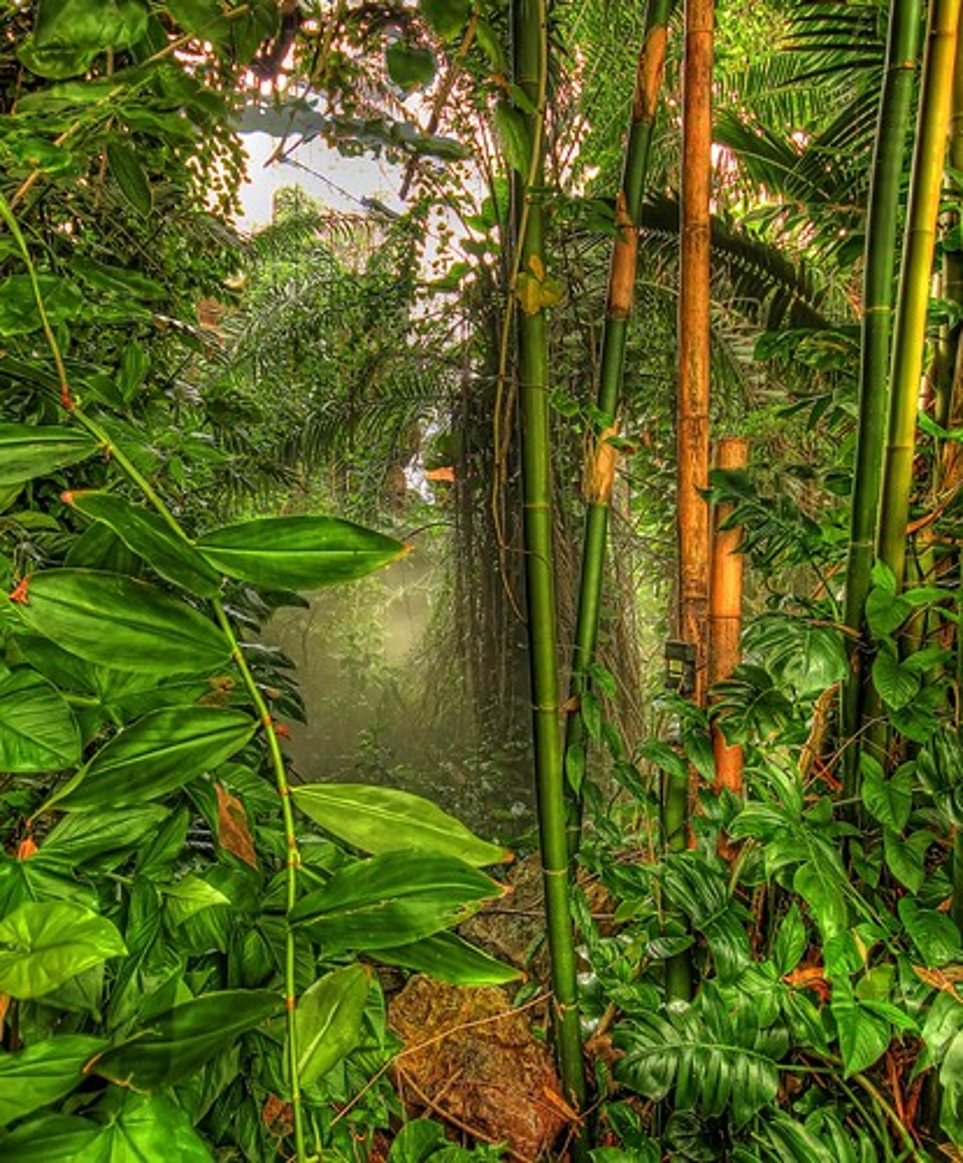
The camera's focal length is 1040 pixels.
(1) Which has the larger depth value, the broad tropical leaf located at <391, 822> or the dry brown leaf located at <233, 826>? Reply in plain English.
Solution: Given the broad tropical leaf located at <391, 822> and the dry brown leaf located at <233, 826>, the farther one from the lens is the dry brown leaf.
